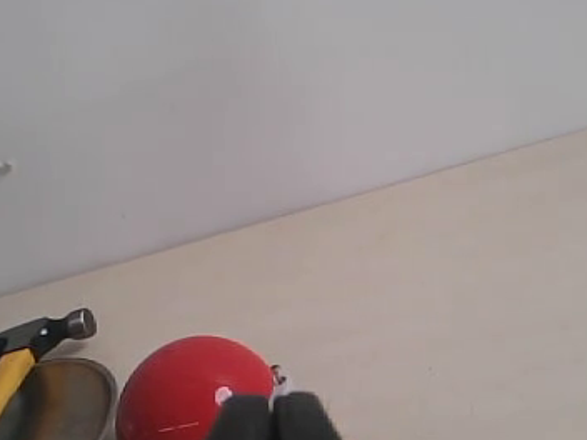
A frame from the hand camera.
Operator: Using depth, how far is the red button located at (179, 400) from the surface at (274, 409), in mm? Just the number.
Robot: 327
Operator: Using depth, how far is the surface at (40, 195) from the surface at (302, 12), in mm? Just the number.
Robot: 302
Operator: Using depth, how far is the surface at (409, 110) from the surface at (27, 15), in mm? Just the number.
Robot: 319
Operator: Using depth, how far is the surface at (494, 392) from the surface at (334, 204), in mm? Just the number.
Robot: 310
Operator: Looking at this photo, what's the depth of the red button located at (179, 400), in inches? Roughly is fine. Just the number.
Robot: 17
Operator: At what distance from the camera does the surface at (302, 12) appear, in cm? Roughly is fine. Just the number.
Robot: 64
